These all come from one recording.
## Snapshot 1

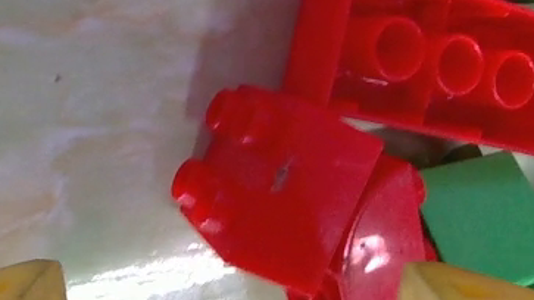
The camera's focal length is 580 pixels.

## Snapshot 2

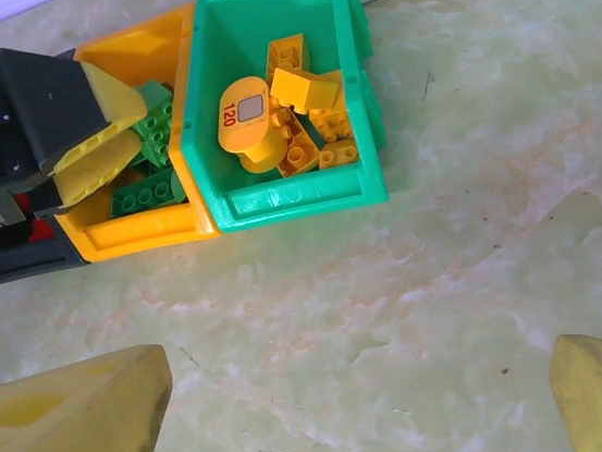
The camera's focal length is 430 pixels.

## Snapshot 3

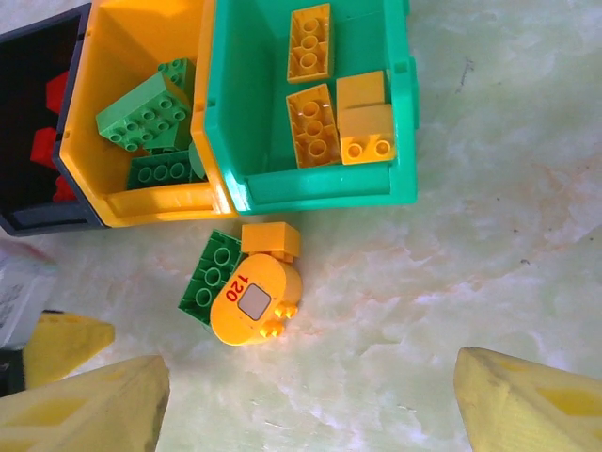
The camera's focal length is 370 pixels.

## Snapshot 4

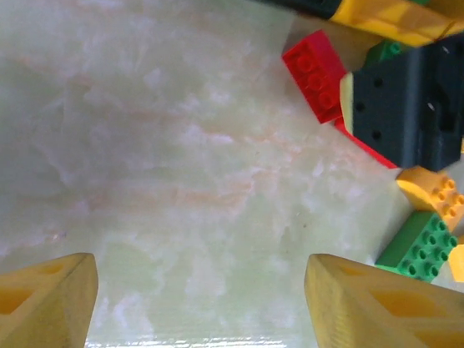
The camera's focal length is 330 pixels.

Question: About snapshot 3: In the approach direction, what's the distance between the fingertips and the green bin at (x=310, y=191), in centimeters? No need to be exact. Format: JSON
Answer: {"value_cm": 15}

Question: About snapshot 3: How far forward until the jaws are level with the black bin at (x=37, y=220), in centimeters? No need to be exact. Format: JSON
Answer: {"value_cm": 22}

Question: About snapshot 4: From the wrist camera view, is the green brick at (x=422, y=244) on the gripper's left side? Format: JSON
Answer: {"value": false}

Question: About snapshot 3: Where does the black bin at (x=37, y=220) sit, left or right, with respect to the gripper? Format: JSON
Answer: {"value": "left"}

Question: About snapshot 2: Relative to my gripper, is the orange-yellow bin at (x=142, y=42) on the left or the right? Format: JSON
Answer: {"value": "left"}

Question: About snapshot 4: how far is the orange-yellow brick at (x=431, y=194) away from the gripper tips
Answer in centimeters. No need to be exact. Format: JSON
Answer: {"value_cm": 25}

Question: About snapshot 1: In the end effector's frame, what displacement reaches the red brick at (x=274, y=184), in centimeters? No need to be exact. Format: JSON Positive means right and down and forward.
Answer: {"right_cm": 1, "down_cm": -1, "forward_cm": 1}

